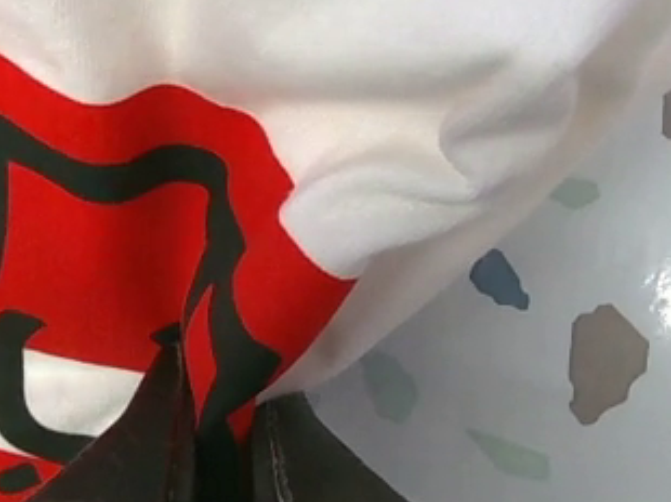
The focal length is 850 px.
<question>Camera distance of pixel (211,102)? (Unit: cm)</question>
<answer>approx. 11.2 cm</answer>
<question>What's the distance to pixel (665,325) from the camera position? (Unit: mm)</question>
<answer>approx. 137 mm</answer>
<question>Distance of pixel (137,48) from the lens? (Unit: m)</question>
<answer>approx. 0.110 m</answer>
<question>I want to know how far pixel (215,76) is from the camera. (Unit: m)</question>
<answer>approx. 0.108 m</answer>
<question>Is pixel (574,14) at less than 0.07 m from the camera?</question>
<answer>no</answer>
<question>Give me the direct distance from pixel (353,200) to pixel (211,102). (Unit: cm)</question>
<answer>approx. 2.5 cm</answer>
